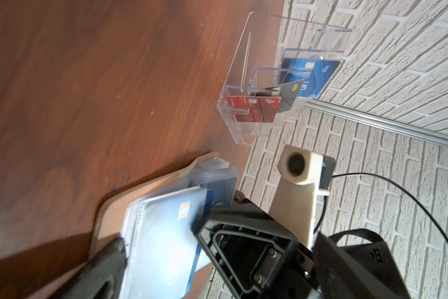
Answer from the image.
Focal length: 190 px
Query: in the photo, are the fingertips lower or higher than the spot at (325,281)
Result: The fingertips are higher in the photo.
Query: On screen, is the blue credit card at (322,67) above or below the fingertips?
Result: The blue credit card at (322,67) appears above the fingertips in the shot.
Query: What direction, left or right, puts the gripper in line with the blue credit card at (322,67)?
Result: Looks like right.
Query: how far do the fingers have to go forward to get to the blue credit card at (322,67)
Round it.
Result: 14 cm along the approach axis.
